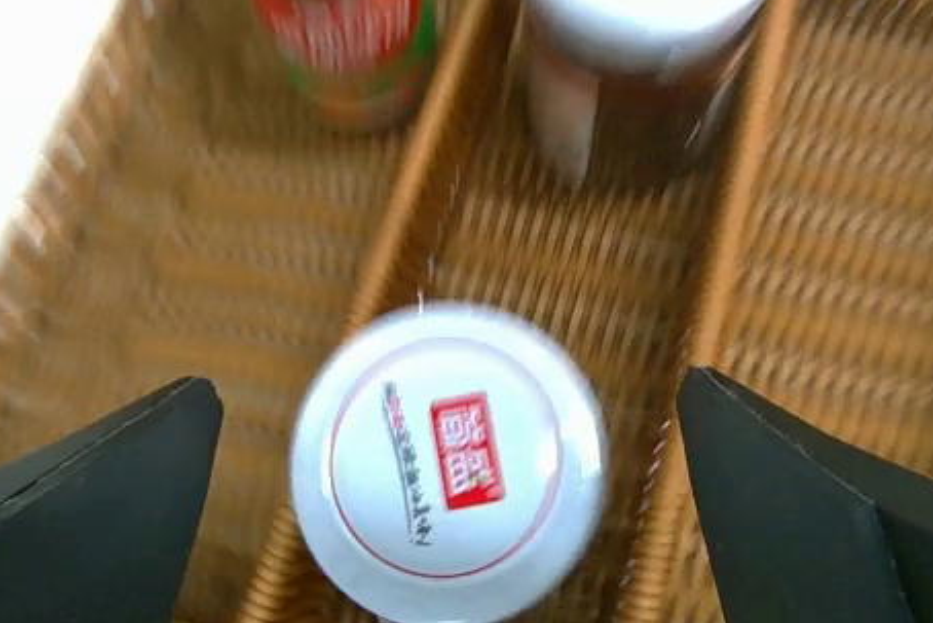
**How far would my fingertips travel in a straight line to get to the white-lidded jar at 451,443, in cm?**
1.4 centimetres.

